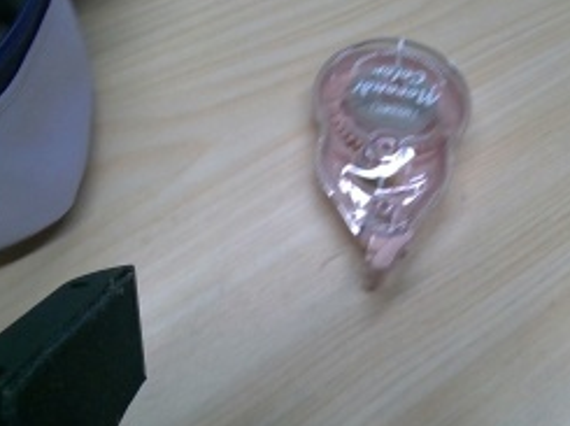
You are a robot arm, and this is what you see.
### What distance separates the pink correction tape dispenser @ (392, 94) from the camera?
0.164 meters.

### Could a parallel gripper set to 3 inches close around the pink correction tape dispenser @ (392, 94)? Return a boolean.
True

